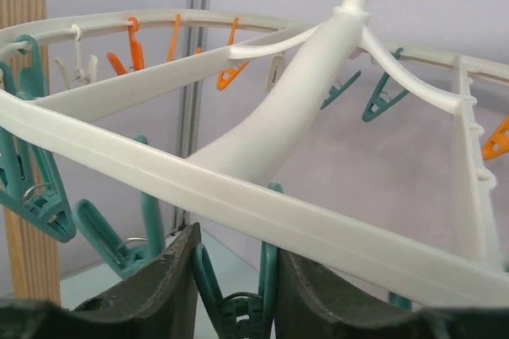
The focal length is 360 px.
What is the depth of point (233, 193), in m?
0.105
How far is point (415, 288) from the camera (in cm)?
9.0
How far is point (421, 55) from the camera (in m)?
0.300
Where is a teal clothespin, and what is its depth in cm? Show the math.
Position in the image: (244, 304)
Edges: (205, 307), (274, 305)
Size in the image = √((274 - 205)² + (307 - 305)²) = 69 px
True size ≈ 2.3 cm
Distance from the camera = focal length × true size / size in the image = 360 × 2.3 / 69 = 12.0 cm
